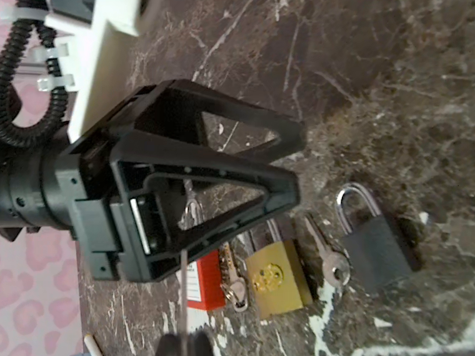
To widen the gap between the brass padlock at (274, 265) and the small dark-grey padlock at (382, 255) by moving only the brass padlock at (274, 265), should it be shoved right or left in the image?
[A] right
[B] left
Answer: [B] left
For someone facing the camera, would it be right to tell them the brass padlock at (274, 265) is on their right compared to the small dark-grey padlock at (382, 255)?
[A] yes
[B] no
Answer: [A] yes
